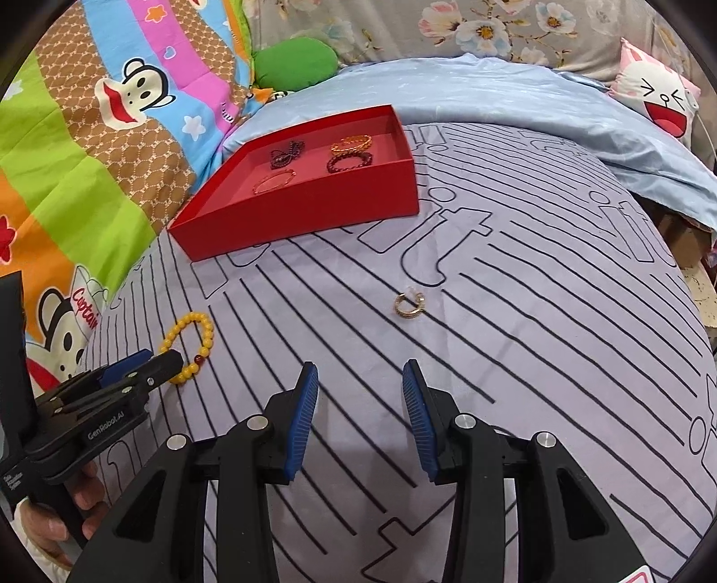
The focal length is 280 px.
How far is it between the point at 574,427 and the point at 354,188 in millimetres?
211

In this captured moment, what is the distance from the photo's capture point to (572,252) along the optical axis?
15.9 centimetres

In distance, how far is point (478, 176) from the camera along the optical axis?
0.242 m

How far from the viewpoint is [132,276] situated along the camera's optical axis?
0.949ft

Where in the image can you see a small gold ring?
(408, 305)

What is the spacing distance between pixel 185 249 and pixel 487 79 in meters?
0.739

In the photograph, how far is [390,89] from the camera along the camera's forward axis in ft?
1.547

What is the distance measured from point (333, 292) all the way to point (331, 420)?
0.285ft

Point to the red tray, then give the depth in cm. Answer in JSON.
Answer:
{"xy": [313, 211], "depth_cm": 21.5}

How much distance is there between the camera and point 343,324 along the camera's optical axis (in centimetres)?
17.2

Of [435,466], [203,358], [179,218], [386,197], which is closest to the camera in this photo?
[435,466]

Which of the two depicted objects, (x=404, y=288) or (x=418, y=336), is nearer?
(x=418, y=336)

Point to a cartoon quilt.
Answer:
[90,156]

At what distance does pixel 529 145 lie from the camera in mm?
277

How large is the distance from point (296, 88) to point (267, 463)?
44.17 inches

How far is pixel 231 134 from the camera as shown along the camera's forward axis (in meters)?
0.511

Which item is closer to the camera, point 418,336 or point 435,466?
point 435,466

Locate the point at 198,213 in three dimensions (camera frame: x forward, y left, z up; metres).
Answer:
(0.270, 0.186, 0.102)

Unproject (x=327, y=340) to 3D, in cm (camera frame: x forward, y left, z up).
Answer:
(16.7, 1.9, -2.3)

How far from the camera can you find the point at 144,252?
332 millimetres
